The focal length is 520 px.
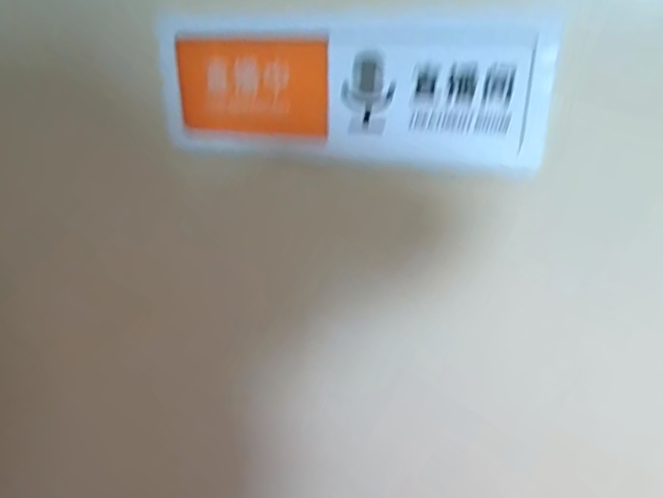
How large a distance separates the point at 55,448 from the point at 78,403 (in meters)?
0.062

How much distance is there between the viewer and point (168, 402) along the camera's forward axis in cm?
61.0

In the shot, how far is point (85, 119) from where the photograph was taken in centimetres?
27.2

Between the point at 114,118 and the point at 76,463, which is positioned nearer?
the point at 114,118

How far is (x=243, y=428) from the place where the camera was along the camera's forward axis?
0.705m

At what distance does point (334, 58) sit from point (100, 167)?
0.170m

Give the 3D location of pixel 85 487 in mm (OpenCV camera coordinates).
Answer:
(-279, 270, 587)

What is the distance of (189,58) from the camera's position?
27.5cm

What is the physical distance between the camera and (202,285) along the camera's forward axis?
555 millimetres

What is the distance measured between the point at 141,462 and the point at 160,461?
0.026 m

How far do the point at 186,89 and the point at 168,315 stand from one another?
1.034 feet

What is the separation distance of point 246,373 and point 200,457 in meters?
0.132

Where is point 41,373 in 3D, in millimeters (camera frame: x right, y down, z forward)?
(-254, 109, 453)

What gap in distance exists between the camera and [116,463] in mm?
601

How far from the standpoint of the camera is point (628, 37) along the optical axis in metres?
0.318

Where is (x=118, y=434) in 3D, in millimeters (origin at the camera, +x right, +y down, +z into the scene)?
(-240, 209, 583)

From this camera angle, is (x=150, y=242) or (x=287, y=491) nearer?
(x=150, y=242)

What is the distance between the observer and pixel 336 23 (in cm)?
24.4

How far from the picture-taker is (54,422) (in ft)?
1.675

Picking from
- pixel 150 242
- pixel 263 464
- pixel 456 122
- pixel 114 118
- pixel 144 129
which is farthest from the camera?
pixel 263 464

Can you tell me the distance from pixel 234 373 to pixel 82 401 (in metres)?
0.189

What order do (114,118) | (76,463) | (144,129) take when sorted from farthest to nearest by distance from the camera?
(76,463), (144,129), (114,118)

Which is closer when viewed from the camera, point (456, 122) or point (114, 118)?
point (456, 122)
